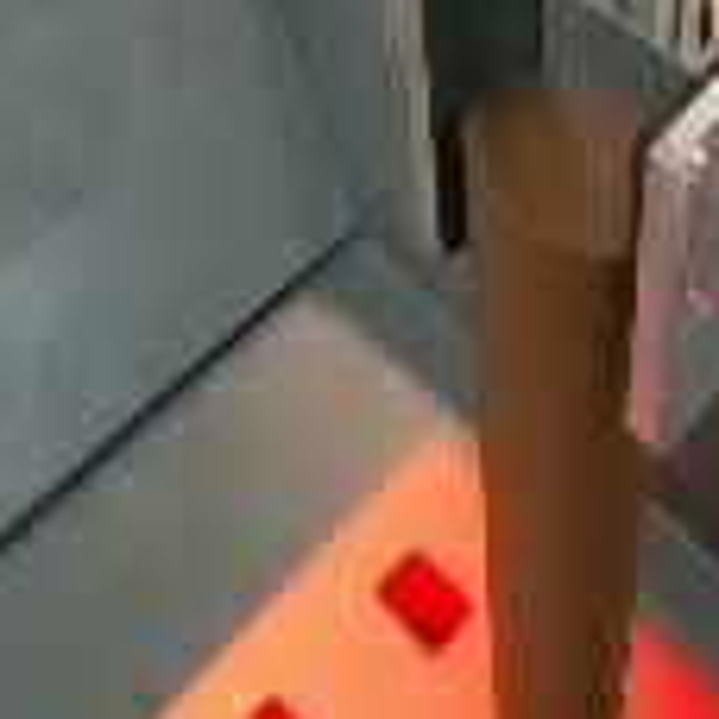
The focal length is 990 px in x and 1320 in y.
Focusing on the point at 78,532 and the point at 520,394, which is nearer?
the point at 520,394

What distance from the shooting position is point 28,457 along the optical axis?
50.6 centimetres

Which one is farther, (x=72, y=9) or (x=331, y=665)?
(x=72, y=9)

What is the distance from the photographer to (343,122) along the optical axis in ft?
1.829

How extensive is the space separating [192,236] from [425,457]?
18.5 centimetres

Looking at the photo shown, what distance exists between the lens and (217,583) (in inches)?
18.31

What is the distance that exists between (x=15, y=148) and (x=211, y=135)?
0.096 metres

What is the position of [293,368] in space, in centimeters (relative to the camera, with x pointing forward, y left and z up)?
(53.0, 3.3, -0.5)

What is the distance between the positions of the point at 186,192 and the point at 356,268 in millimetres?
94

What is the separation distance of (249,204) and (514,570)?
40.2 cm

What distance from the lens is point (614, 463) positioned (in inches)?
6.03

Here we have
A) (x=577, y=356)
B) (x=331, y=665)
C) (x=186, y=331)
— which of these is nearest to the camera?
(x=577, y=356)

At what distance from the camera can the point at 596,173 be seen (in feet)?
0.450

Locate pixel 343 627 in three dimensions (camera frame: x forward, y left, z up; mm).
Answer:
(385, 6, -79)

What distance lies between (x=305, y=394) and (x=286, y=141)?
0.115m

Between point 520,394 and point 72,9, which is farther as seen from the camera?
point 72,9

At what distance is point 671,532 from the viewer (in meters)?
0.441

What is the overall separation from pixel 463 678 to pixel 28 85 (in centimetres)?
32.2

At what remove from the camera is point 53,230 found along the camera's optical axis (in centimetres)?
52.4

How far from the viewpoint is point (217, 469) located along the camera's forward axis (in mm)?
501

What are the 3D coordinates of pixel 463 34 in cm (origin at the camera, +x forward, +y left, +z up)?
(14.0, -1.5, 3.4)

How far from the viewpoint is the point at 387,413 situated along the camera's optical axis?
50.4 centimetres

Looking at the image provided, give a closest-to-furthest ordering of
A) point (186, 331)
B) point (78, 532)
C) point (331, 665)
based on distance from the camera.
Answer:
point (331, 665) → point (78, 532) → point (186, 331)
